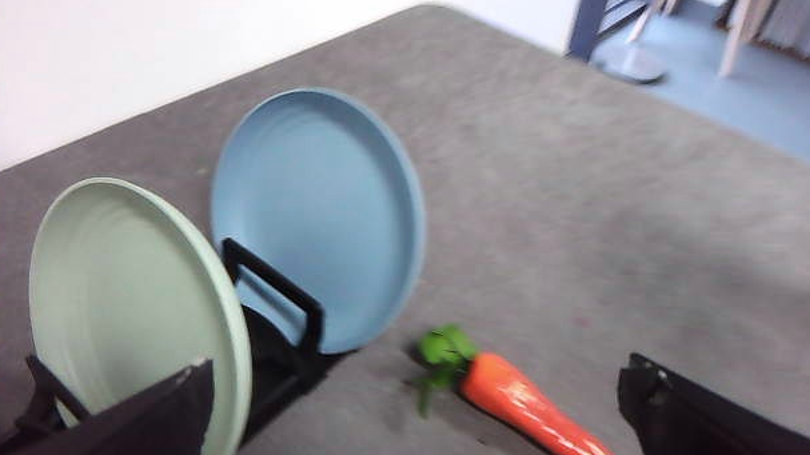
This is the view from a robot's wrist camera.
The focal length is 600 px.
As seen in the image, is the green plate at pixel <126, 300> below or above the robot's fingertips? The green plate at pixel <126, 300> appears above the robot's fingertips in the image.
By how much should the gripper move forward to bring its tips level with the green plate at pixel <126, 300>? About 9.9 inches, forward only.
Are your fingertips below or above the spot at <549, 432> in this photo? In the photo, the fingertips are above the spot at <549, 432>.
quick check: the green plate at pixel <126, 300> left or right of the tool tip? Going by the photo, left.
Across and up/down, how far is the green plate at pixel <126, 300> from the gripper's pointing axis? You'd move 7.6 inches to the left and 3.8 inches down.
